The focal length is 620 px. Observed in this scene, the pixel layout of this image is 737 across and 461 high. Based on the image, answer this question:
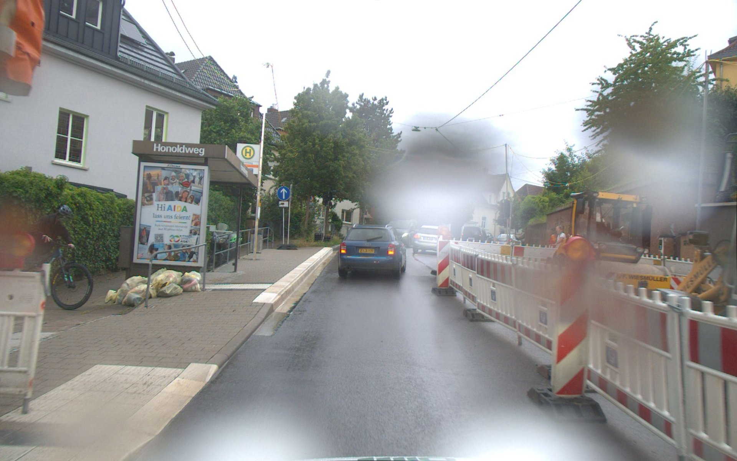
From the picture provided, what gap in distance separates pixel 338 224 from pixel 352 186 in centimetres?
1314

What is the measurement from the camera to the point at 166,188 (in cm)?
1198

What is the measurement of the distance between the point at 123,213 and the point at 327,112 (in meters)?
17.3

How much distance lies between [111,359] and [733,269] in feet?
21.0

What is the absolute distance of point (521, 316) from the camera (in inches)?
324

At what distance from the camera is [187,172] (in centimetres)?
1201

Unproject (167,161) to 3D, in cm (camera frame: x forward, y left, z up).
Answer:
(1301, 433, 130)

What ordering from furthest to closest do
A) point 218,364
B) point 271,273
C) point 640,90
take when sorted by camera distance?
point 640,90, point 271,273, point 218,364

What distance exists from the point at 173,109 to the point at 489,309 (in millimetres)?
16986

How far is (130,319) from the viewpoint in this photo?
9343mm

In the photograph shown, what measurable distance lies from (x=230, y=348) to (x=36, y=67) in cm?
370

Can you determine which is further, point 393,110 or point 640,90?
point 393,110

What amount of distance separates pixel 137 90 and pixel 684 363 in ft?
67.8

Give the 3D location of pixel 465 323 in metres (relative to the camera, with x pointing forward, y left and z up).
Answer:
(9.82, -1.44, -1.46)

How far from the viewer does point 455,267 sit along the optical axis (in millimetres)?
13862

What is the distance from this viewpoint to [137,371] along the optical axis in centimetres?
612

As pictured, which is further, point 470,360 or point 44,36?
point 470,360

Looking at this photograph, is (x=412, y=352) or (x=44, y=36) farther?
(x=412, y=352)

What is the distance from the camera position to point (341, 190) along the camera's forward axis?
3889 centimetres

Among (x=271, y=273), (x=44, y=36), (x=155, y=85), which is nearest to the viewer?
(x=44, y=36)

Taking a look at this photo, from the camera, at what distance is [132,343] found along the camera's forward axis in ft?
24.2

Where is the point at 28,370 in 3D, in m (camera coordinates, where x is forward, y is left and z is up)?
(4.72, 2.63, -1.05)

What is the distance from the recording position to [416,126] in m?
37.0
